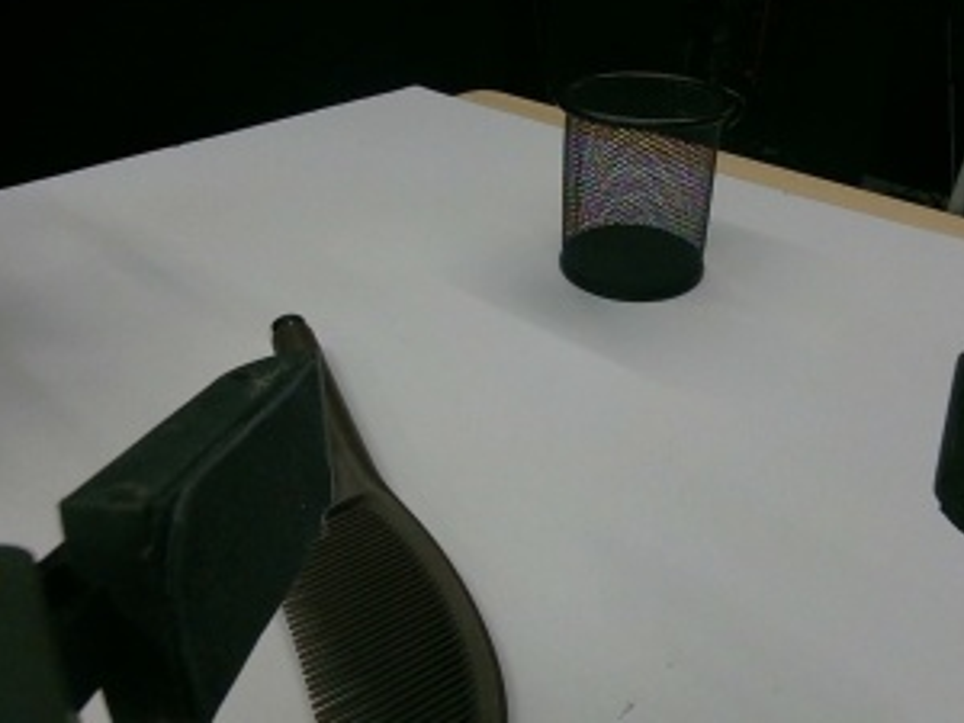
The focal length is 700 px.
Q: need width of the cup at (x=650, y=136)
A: 7.5 cm
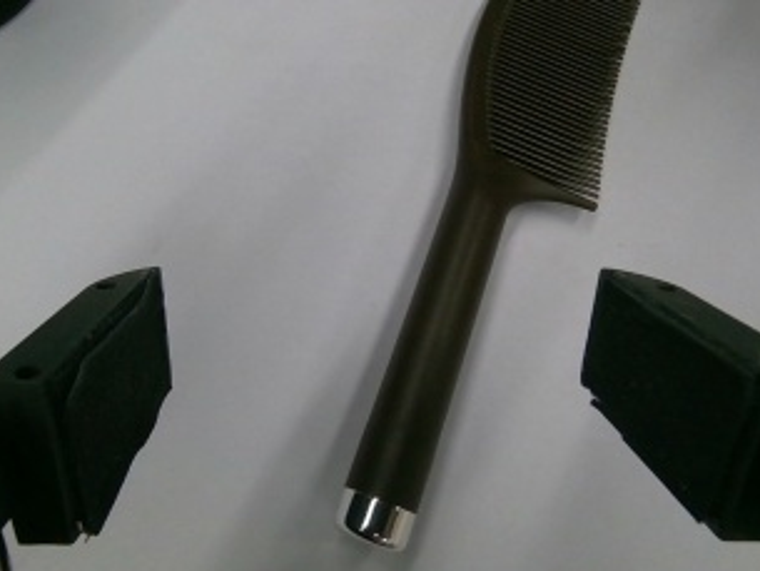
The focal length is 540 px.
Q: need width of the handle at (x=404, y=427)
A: 1.8 cm
